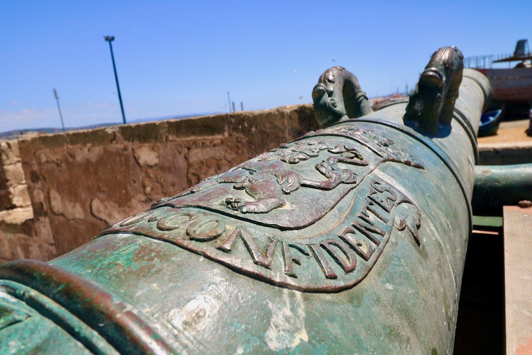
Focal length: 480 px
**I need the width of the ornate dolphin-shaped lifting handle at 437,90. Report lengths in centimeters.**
8.1 centimetres

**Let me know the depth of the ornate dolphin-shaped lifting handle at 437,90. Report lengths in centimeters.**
93.6 centimetres

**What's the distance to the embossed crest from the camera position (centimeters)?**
57.6 centimetres

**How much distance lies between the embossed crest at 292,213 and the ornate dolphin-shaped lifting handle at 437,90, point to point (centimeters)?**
51.4 centimetres

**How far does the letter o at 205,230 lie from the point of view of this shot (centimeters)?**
52.6 centimetres

